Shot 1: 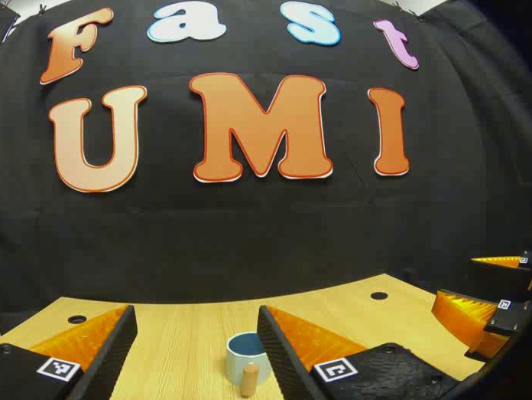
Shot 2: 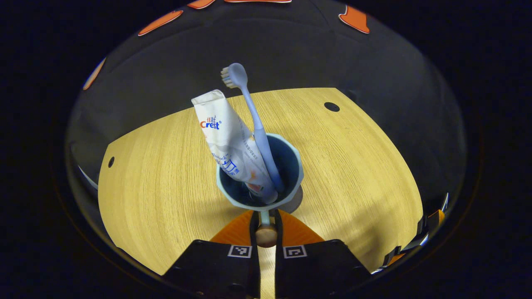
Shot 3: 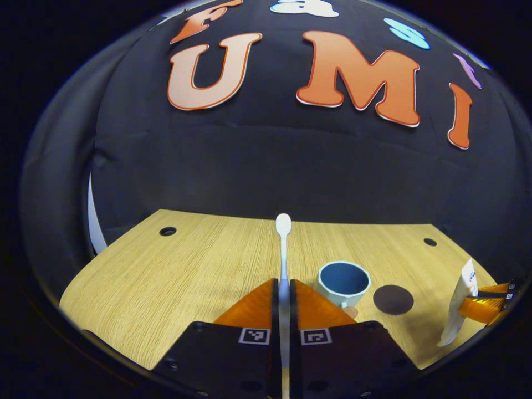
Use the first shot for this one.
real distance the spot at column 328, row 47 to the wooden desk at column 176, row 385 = 1.147 metres
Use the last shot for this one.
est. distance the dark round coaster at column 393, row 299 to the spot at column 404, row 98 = 0.619 metres
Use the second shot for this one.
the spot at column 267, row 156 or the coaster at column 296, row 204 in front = The spot at column 267, row 156
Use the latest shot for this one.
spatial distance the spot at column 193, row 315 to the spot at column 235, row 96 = 0.574 metres
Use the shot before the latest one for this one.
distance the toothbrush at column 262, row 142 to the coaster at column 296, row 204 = 0.151 metres
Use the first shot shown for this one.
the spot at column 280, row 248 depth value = 0.706 metres
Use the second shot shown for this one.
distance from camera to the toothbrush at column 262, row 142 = 0.112 metres
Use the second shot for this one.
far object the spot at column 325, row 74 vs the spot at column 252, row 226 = The spot at column 325, row 74
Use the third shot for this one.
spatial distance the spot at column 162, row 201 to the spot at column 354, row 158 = 0.668 metres
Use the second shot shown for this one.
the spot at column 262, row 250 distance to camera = 0.152 metres
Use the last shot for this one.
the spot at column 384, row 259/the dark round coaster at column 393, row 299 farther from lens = The spot at column 384, row 259
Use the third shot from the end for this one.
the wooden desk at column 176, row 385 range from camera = 0.311 metres
